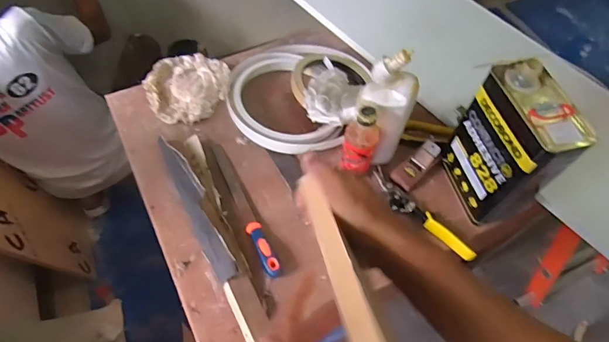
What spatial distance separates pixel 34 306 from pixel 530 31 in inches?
100.84

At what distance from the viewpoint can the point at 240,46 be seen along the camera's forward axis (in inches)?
79.33

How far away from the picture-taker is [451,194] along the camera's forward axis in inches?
30.84

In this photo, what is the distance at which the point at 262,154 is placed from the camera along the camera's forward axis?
0.81 metres

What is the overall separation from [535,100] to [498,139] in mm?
74

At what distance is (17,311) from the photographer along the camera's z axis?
112.4 cm

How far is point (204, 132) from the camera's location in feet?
2.75

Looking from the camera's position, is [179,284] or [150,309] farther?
[150,309]

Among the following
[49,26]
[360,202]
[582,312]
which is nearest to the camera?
[360,202]

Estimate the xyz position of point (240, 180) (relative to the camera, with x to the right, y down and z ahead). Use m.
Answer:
(-0.121, 0.017, 0.775)

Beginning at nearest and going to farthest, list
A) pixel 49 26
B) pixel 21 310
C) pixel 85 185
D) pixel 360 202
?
pixel 360 202, pixel 49 26, pixel 21 310, pixel 85 185

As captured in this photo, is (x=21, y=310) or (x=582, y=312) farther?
(x=582, y=312)

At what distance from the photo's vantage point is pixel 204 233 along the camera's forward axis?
680mm

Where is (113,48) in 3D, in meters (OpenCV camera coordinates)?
(-0.755, -0.484, 1.619)

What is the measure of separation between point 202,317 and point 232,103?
0.40 meters

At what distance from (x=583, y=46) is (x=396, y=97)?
216.4 centimetres

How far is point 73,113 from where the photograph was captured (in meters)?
1.08

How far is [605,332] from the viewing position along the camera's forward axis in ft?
4.64

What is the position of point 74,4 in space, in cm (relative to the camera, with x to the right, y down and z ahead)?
(-67.0, -48.6, 119.5)

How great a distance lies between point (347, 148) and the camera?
0.71m

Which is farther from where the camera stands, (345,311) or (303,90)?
(303,90)

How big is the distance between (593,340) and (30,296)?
181.4 centimetres

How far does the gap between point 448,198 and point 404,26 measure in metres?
0.48
